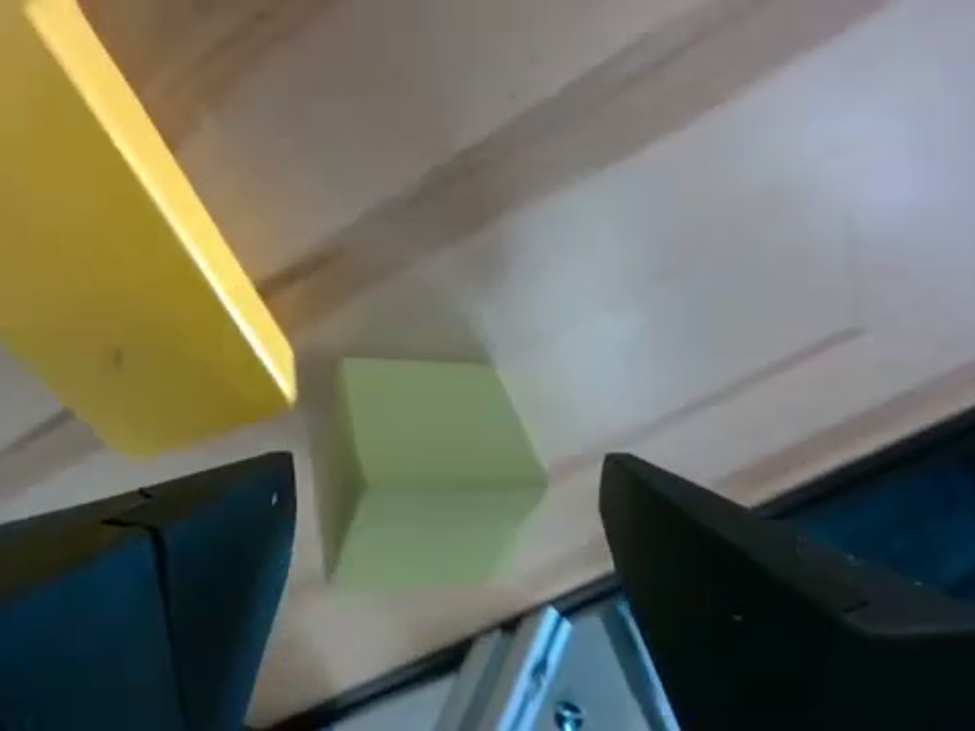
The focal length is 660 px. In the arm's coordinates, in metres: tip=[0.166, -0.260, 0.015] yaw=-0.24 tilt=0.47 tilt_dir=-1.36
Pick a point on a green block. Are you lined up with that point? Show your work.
Green block: pixel (421, 472)
Where the gripper would land: (453, 487)
Gap right in the picture ≈ -0.007 m
Gap up in the picture ≈ 0.016 m
Picture right, in the arm's axes = (cos(yaw), sin(yaw)) = (cos(-0.24), sin(-0.24)) = (0.971, -0.238)
Picture up, in the arm's axes = (-sin(yaw), cos(yaw)) = (0.238, 0.971)
Move = gap right × picture right + gap up × picture up = -0.007 × (0.971, -0.238) + 0.016 × (0.238, 0.971) = (-0.003, 0.017) m
Target = tip + move = (0.166, -0.260) + (-0.003, 0.017) = (0.163, -0.243) m
Length of the move = √((-0.003)² + 0.017²) = 0.017 m
Lined up (within 0.02 m)? 0.017 < 0.02, so yes
